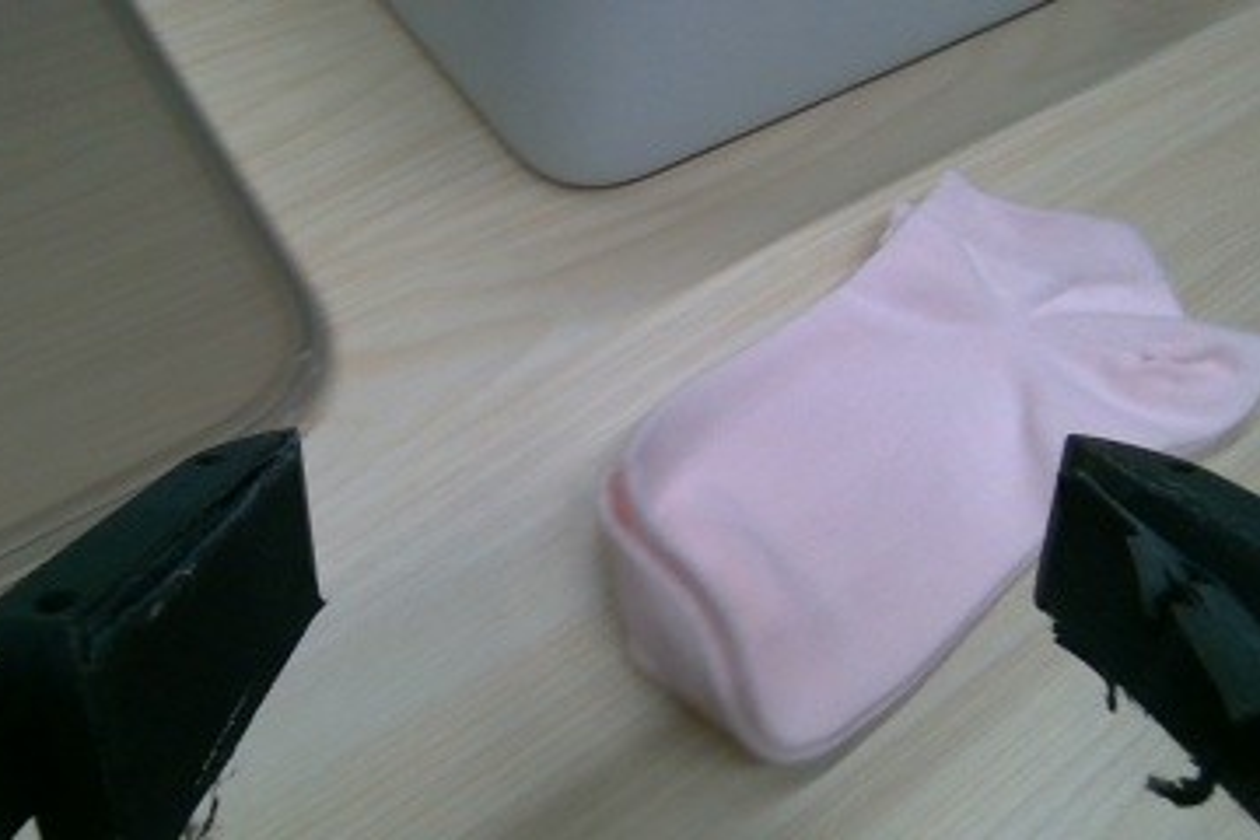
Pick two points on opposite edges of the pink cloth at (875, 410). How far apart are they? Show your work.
Actual size ≈ 8.6 cm
Endpoints: (799, 317), (1014, 579)
Size in pixels = √((1014 - 799)² + (579 - 317)²) = 339 px
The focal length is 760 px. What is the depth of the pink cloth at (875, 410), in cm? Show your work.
Depth = focal length × actual size / size in pixels = 760 × 8.6 / 339 = 19.3 cm
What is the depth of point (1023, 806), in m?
0.15
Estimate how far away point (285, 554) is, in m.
0.08
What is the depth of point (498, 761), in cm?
15.3
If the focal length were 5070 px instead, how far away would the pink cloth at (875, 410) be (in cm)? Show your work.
Depth = focal length × actual size / size in pixels = 5070 × 8.6 / 339 = 128.6 cm
